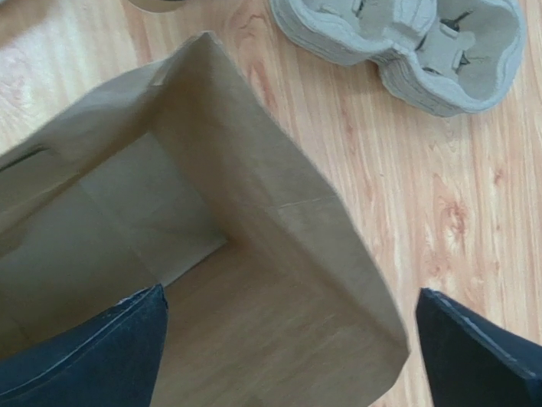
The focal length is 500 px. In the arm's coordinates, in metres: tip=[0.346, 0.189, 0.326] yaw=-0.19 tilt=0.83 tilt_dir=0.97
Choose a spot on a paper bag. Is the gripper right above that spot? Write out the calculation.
Paper bag: at (161, 189)
Where the gripper would land: (159, 221)
Gap right in the picture ≈ 0.002 m
Gap up in the picture ≈ 0.028 m
Picture right, in the arm's axes = (cos(yaw), sin(yaw)) = (cos(-0.19), sin(-0.19)) = (0.982, -0.189)
Picture up, in the arm's axes = (-sin(yaw), cos(yaw)) = (0.189, 0.982)
Move = gap right × picture right + gap up × picture up = 0.002 × (0.982, -0.189) + 0.028 × (0.189, 0.982) = (0.007, 0.027) m
Goal = tip + move = (0.346, 0.189) + (0.007, 0.027) = (0.353, 0.216) m
Length of the move = √(0.007² + 0.027²) = 0.028 m
Lined up (within 0.02 m)? 0.028 ≥ 0.02, so no
